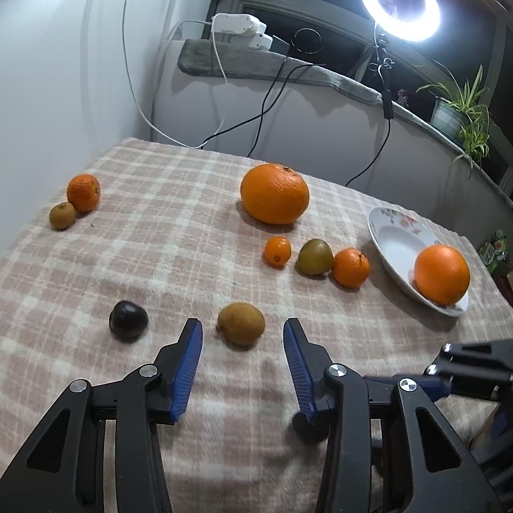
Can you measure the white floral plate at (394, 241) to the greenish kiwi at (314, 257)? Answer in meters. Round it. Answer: 0.17 m
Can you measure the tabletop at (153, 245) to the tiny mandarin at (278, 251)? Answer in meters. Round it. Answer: 0.11 m
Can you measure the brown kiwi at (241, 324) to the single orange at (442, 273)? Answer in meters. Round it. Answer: 0.21 m
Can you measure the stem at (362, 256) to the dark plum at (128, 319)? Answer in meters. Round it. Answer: 0.20 m
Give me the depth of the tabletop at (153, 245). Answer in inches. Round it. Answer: I'd estimate 8 in.
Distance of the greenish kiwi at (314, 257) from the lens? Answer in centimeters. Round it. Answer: I'd say 21 cm.
